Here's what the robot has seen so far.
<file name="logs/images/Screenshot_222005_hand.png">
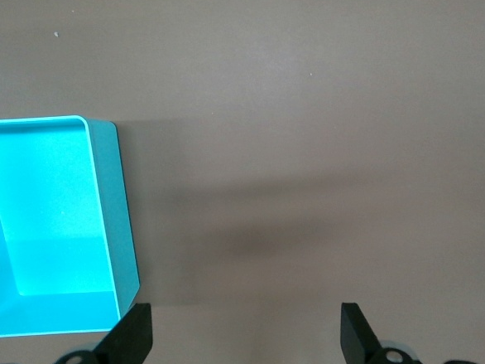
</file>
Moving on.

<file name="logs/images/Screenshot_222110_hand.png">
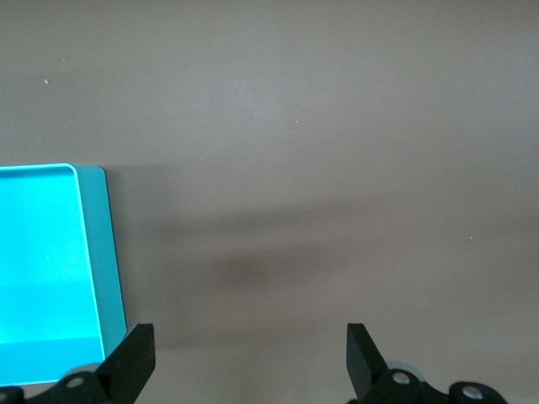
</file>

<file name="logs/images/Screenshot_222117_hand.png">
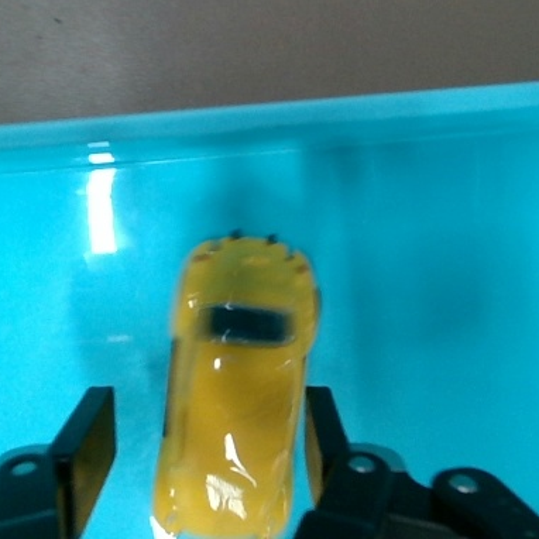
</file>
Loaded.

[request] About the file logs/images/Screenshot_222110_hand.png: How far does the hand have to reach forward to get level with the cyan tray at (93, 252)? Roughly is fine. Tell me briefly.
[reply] About 0.30 meters along the axis.
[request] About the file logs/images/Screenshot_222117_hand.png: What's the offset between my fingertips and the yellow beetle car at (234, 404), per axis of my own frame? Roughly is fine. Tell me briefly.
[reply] Travel 0.01 meters to the right, 0.01 meters up and 0.01 meters back.
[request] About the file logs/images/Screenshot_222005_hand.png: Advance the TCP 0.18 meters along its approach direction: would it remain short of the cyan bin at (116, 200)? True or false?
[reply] true
